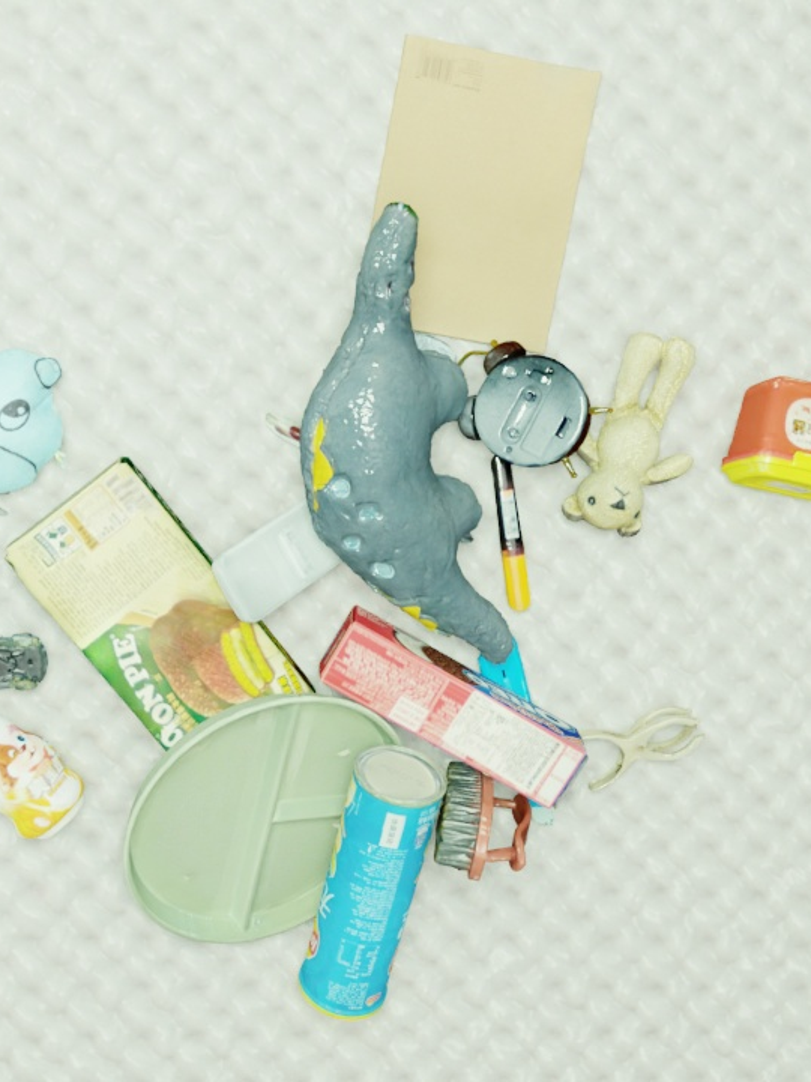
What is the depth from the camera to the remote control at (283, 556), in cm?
101.9
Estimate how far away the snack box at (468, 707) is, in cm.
105.0
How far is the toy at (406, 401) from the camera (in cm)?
98.6
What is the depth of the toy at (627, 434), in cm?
103.9
